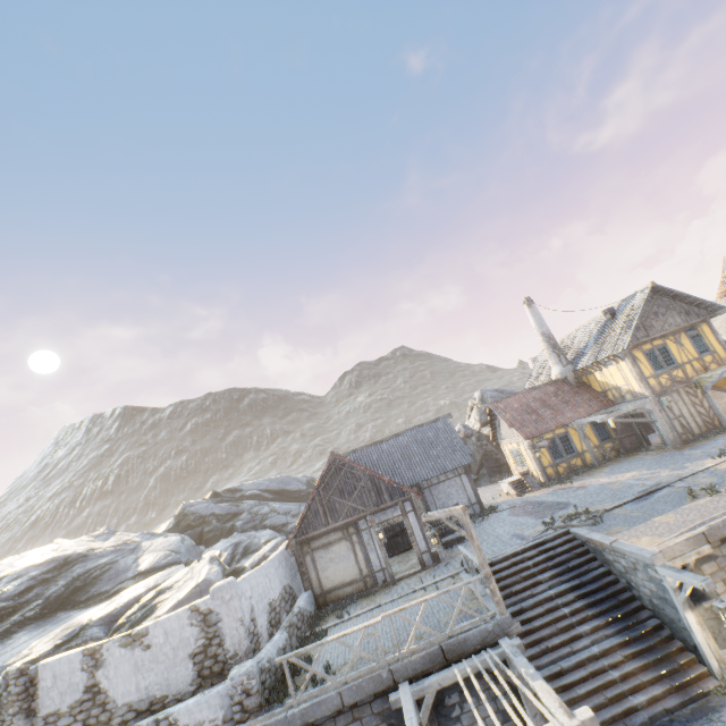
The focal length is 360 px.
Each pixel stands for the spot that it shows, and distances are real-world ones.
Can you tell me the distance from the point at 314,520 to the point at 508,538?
8.46 metres

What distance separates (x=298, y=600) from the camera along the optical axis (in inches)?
576

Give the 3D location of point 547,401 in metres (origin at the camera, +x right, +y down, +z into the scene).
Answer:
(12.51, 2.58, 24.64)

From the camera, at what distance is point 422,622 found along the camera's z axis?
37.2 feet

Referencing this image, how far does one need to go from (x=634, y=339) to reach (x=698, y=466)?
313 inches

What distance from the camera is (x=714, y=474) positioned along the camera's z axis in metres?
14.3

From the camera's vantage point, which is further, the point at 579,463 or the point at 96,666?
the point at 579,463

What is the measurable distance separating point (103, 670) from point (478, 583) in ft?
38.0

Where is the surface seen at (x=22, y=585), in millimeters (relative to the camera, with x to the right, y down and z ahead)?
(-17578, 11494, 18719)

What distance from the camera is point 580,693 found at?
32.6ft

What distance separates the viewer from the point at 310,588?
1544 cm

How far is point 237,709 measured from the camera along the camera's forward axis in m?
9.45

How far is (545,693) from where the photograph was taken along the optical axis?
7.19m

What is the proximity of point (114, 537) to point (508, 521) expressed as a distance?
86.2 feet

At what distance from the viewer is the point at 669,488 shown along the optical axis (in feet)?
48.1

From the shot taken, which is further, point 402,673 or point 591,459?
point 591,459

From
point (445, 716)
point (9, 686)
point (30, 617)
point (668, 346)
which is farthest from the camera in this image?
point (668, 346)

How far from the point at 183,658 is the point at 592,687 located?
1160cm

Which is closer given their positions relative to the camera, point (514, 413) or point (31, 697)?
point (31, 697)

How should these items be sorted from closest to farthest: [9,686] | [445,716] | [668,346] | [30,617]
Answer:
[445,716]
[9,686]
[30,617]
[668,346]

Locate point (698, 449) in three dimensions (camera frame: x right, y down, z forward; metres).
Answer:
(16.72, 4.33, 18.11)

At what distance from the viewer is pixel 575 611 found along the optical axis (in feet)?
38.6

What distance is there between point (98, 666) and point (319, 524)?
8.05m
